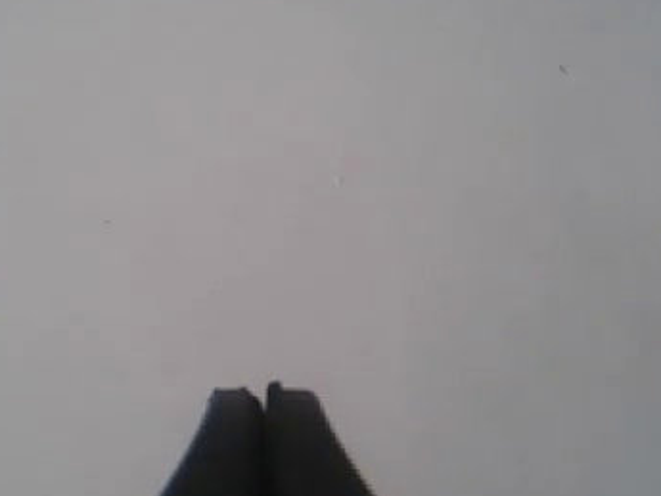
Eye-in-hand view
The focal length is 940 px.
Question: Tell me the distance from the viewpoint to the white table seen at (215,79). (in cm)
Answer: Its depth is about 38.3 cm.

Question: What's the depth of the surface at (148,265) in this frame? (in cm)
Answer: It's roughly 30.6 cm from the lens.

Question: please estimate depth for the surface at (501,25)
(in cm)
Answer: The depth is 42.8 cm.

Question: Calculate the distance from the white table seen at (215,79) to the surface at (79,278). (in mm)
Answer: ~120 mm

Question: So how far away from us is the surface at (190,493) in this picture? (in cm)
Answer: Approximately 9.1 cm.

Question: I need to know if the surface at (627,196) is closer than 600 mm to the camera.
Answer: Yep.

